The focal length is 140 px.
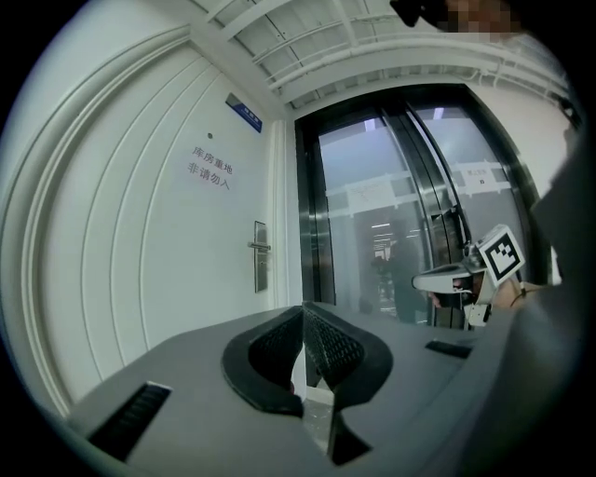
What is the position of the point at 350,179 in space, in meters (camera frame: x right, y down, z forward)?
(0.394, -0.435, 0.994)

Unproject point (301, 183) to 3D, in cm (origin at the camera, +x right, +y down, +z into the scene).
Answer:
(1.8, -41.7, 105.9)

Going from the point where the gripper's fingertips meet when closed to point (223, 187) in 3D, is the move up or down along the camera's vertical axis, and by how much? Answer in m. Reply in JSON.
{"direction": "up", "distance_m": 0.252}

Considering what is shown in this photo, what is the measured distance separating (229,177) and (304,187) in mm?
613

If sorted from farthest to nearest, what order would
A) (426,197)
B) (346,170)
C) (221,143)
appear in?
(346,170), (426,197), (221,143)

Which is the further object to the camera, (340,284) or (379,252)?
(340,284)

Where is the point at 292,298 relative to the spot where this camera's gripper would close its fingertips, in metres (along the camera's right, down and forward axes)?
(-0.044, 0.311, 0.667)

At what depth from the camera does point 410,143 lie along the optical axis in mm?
771

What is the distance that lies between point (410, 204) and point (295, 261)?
84.1 cm

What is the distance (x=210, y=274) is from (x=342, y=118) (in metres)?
1.631

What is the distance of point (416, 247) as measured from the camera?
721mm

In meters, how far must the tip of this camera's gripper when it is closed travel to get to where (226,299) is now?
0.485

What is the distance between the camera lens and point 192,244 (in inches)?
15.35

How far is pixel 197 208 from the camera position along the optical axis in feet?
1.374

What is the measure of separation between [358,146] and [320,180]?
439mm

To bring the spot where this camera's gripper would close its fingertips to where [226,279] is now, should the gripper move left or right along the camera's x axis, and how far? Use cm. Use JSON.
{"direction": "left", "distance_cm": 28.0}

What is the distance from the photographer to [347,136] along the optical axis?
3.500 feet

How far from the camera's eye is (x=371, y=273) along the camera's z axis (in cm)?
83.5

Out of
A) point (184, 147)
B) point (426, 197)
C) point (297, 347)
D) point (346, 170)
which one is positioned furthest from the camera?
point (346, 170)

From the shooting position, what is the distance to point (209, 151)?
464mm

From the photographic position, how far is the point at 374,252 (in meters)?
0.845

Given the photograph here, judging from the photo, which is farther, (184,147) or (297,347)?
(184,147)

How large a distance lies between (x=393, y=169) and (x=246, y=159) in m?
0.978

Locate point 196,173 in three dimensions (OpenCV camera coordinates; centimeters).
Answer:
(-37.1, -22.5, 41.5)

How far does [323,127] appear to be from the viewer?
1.191m

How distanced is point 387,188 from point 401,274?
0.579 meters

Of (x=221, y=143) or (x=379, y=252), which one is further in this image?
(x=379, y=252)
